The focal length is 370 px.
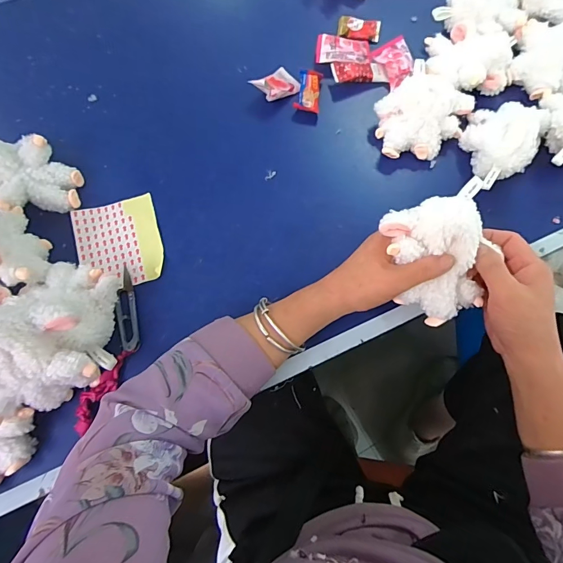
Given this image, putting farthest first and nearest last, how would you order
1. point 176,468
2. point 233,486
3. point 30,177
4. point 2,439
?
point 233,486, point 30,177, point 2,439, point 176,468

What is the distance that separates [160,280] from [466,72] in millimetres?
482

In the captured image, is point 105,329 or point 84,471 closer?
point 84,471

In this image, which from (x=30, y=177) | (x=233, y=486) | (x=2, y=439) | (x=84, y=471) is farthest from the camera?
(x=233, y=486)

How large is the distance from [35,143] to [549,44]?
68.4cm

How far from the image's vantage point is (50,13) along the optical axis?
0.608m

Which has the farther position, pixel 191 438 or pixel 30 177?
pixel 30 177

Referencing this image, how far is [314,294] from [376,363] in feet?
2.875

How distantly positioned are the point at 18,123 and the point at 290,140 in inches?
15.35

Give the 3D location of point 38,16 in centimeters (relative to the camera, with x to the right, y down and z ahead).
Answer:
(-39.5, -43.1, 60.7)

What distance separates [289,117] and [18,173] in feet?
1.170

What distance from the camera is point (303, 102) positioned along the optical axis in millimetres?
518

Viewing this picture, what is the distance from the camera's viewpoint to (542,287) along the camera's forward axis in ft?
1.128

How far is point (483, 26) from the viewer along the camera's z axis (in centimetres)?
52.2

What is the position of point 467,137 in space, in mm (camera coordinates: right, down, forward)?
(240, -186, 482)

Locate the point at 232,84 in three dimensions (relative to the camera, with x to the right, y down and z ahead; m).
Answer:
(-0.072, -0.289, 0.547)

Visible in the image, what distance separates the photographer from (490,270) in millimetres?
355

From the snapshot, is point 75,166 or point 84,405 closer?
point 84,405

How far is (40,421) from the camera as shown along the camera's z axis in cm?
38.3

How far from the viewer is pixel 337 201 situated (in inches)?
19.05

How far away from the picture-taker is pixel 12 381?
0.338 m

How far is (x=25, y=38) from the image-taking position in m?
0.594

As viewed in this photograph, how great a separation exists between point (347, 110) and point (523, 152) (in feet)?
0.760
